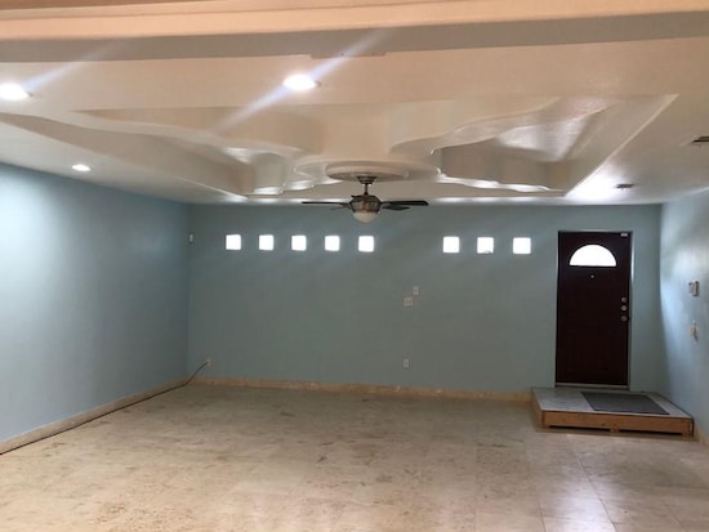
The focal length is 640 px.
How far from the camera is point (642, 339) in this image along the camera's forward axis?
771cm

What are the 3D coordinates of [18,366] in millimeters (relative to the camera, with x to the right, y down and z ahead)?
(-2952, 883, 5619)

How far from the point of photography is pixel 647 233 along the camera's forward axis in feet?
25.3

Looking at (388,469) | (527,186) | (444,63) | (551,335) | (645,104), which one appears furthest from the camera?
(551,335)

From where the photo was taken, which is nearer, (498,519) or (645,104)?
(645,104)

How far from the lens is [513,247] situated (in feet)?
26.6

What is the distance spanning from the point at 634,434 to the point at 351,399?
3.23m

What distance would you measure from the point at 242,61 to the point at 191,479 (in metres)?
3.44

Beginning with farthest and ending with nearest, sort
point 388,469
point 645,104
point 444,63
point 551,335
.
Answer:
point 551,335 → point 388,469 → point 645,104 → point 444,63

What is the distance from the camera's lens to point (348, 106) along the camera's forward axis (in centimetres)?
437

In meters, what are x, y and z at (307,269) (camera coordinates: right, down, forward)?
(-0.63, 0.05, 8.62)

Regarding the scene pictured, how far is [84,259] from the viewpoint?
21.5 feet

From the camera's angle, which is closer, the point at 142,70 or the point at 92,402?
the point at 142,70

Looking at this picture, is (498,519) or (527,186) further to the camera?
(527,186)

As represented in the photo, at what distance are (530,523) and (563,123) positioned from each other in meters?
2.68

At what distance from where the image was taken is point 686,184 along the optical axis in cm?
570

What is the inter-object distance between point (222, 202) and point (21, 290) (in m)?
3.14

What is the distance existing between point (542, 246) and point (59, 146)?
18.7ft

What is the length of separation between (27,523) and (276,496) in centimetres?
159

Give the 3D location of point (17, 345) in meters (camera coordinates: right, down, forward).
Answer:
(-2.96, 0.70, 5.61)

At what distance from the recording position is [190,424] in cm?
659

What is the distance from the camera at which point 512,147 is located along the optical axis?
551 centimetres

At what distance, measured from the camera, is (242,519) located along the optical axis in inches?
163
